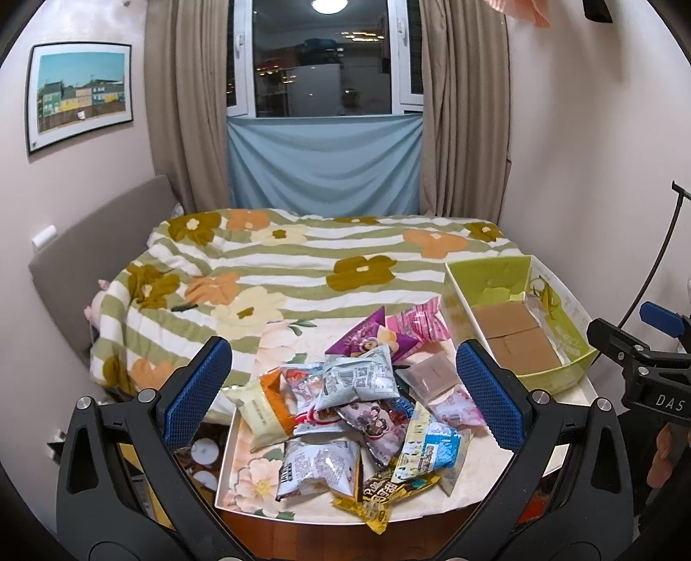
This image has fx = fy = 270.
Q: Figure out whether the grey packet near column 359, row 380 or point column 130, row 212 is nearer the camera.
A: The grey packet near column 359, row 380
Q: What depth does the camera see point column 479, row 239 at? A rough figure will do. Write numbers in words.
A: One hundred twenty-seven centimetres
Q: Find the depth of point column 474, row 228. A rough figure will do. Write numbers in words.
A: One hundred forty centimetres
